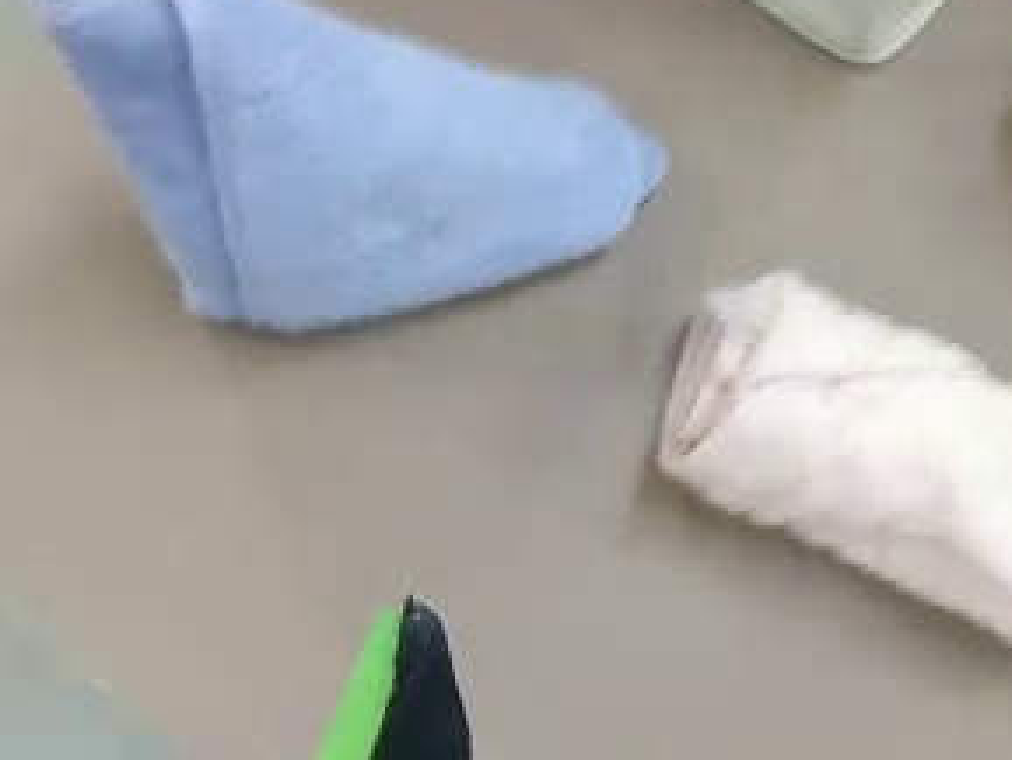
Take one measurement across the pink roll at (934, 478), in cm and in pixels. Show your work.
Physical size ≈ 8.6 cm
Opposite edges: (887, 581), (985, 368)
Apparent size = √((985 − 887)² + (581 − 368)²) = 234 px
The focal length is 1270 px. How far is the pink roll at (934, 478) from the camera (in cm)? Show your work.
Depth = focal length × physical size ÷ apparent size = 1270 × 8.6 ÷ 234 = 46.7 cm
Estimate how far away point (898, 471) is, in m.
0.431
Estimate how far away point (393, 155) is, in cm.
40.0
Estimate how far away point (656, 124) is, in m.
0.543
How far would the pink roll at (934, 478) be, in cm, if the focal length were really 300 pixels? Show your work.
Depth = focal length × physical size ÷ apparent size = 300 × 8.6 ÷ 234 = 11.0 cm
